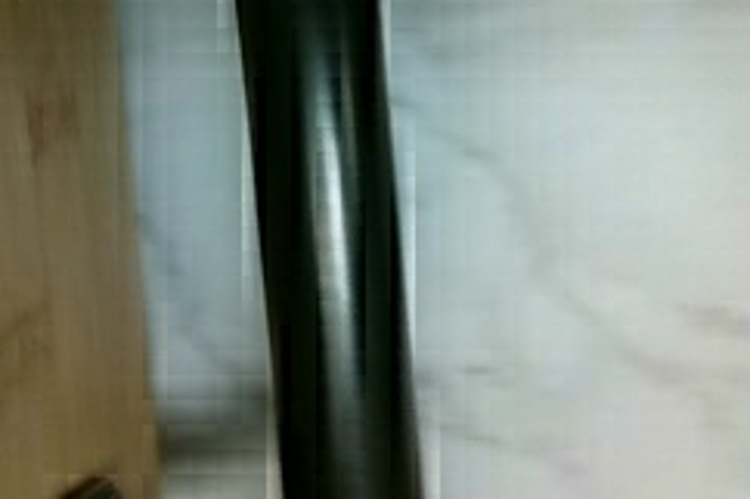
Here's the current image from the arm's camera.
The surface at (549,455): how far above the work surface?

It's 0 mm up.

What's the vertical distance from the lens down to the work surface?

It's 224 mm up.

